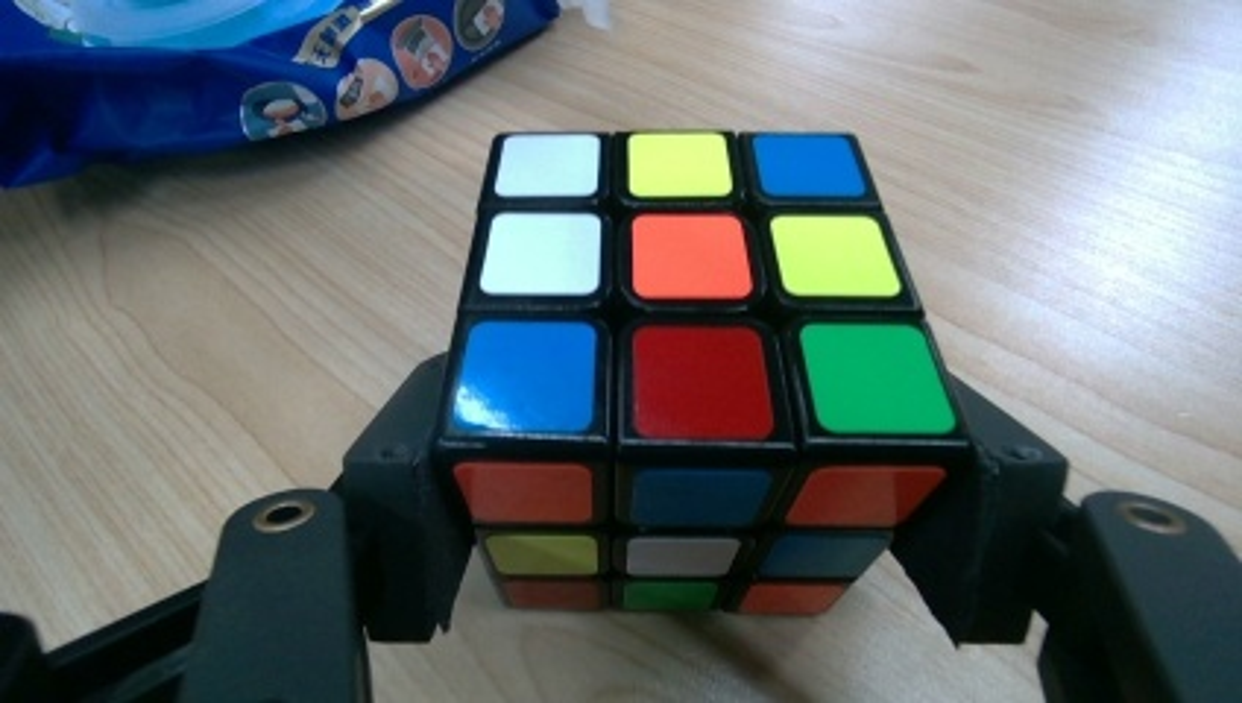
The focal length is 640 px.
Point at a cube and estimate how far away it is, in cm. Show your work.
Pixel: (689, 335)
Opposite edges: (447, 366), (945, 376)
Apparent span = sqrt((945 - 447)**2 + (376 - 366)**2) = 498 px
Actual span ~ 5.4 cm
Distance = focal length * actual span / apparent span = 640 * 5.4 / 498 = 6.9 cm
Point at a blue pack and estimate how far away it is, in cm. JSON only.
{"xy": [221, 71], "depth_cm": 15.6}
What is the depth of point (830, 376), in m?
0.069
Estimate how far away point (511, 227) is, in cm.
8.2
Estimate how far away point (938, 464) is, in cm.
6.6
